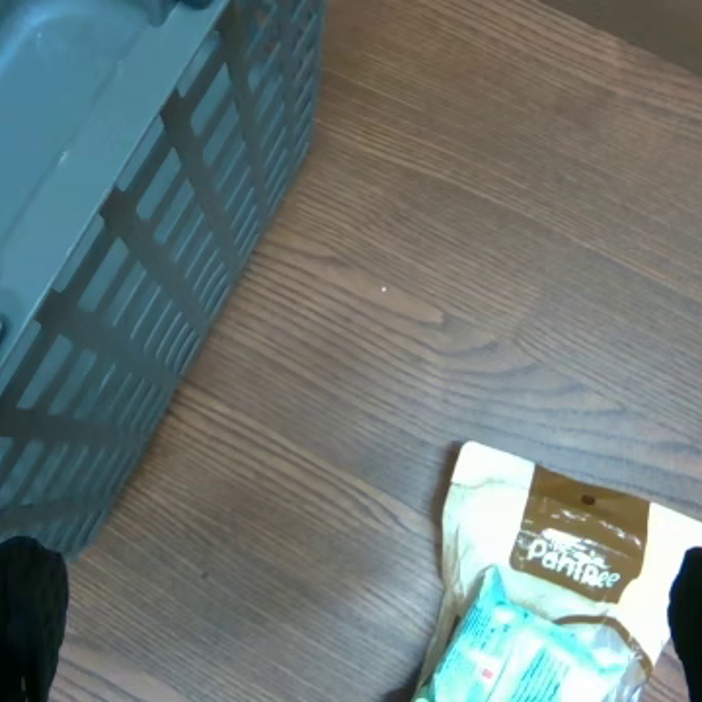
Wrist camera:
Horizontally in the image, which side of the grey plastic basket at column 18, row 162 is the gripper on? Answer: right
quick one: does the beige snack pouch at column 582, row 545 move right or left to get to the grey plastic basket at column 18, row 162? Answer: left
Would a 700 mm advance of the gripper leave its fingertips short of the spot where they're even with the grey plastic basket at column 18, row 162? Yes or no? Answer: no
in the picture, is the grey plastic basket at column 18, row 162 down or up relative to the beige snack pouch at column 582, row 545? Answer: up
